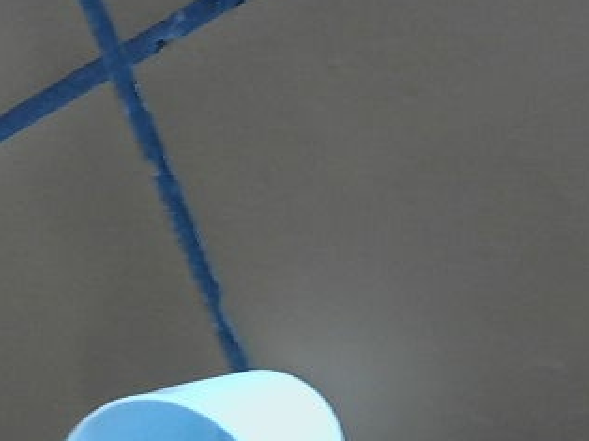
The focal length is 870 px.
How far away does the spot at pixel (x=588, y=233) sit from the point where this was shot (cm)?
27.8 centimeters.
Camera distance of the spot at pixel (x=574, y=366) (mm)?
282 millimeters.
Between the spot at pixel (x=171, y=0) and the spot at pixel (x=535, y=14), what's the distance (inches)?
5.2 inches.
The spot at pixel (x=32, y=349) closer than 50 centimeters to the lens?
Yes.
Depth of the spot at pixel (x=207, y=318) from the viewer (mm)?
330 millimeters.
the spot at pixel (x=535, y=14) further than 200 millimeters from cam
Yes.
